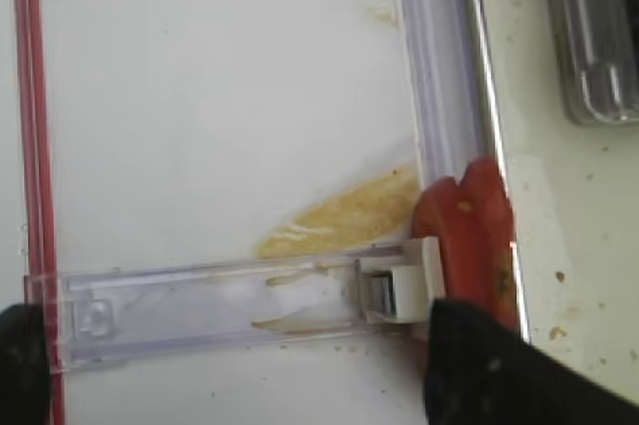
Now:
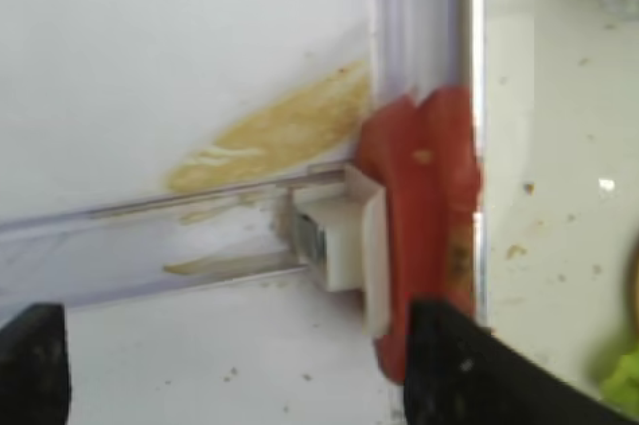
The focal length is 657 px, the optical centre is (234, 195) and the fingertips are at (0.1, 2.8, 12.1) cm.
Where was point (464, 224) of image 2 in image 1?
[504, 250]
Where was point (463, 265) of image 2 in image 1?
[506, 284]
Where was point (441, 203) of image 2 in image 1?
[485, 239]
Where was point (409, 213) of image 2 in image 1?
[459, 251]
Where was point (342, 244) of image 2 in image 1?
[407, 279]
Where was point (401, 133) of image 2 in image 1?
[446, 195]
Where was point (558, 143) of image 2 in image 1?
[580, 240]
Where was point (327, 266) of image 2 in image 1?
[395, 303]
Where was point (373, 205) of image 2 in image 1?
[429, 245]
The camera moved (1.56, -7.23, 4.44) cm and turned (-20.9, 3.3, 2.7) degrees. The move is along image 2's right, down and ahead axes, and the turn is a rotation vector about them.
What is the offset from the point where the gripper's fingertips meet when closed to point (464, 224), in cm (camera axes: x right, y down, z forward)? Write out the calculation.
Match in image 1: (504, 250)
Lens distortion: small
Without the rotation = (504, 250) rotated by (20.9, -3.3, -2.7) degrees = (467, -6)
Parallax in y = -6 − 224 = -230 px
Pixels from centre = -6 − 195 = -201 px
Depth = (focal length × move down − pixels from centre × move ahead) / parallax = (657 × (-7.23) − (-201) × 4.44) / (-230) = (-4750.11 − (-892.44)) / (-230) = -3857.67 / (-230) = 16.8 cm
Right of the camera = (x − centre x) × depth / focal length = (464 − 234) × 16.8 / 657 = 5.9 cm
Down from the camera = (y − centre y) × depth / focal length = (224 − 195) × 16.8 / 657 = 0.7 cm
From the fingertips = (right, down, depth) − fingertips = (5.9, 0.7, 16.8) − (0.1, 2.8, 12.1) = (5.8, -2.1, 4.7) cm
Would closing now pinch that exact spot? no
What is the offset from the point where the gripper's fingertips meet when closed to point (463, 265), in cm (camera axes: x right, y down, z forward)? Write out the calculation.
Match in image 1: (506, 284)
Lens distortion: small
Without the rotation = (506, 284) rotated by (20.9, -3.3, -2.7) degrees = (466, 30)
Parallax in y = 30 − 265 = -235 px
Pixels from centre = 30 − 195 = -165 px
Depth = (focal length × move down − pixels from centre × move ahead) / parallax = (657 × (-7.23) − (-165) × 4.44) / (-235) = (-4750.11 − (-732.6)) / (-235) = -4017.51 / (-235) = 17.1 cm
Right of the camera = (x − centre x) × depth / focal length = (463 − 234) × 17.1 / 657 = 6.0 cm
Down from the camera = (y − centre y) × depth / focal length = (265 − 195) × 17.1 / 657 = 1.8 cm
From the fingertips = (right, down, depth) − fingertips = (6.0, 1.8, 17.1) − (0.1, 2.8, 12.1) = (5.9, -1.0, 5.0) cm
Would closing now pinch that exact spot? no
